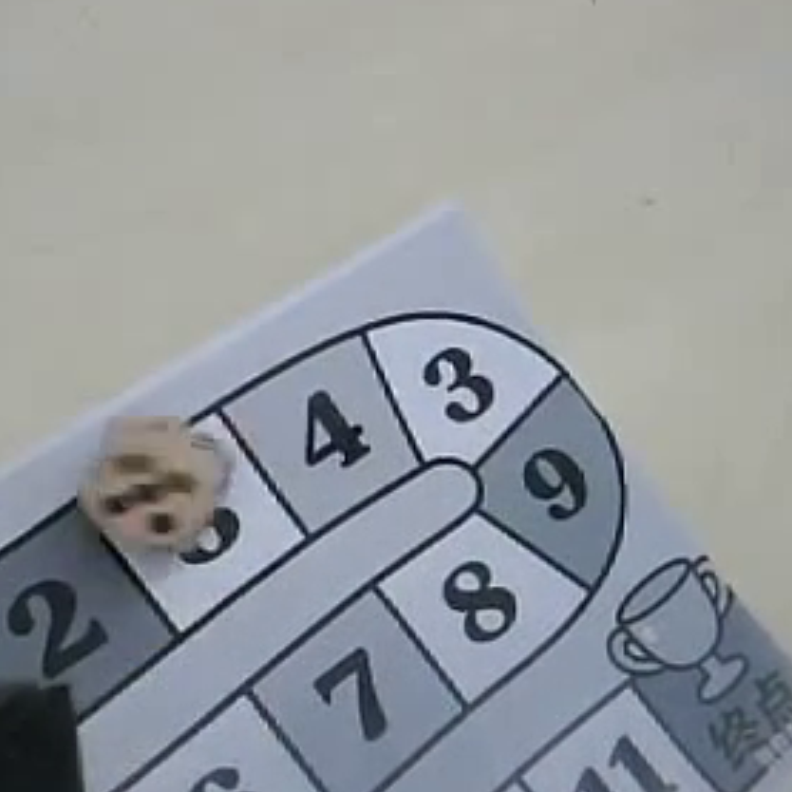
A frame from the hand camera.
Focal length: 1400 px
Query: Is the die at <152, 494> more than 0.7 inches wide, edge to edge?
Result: Yes
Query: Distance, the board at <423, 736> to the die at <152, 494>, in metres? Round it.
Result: ~0.10 metres
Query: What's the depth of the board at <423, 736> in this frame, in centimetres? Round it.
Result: ~39 centimetres
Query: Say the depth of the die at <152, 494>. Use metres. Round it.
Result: ~0.37 metres
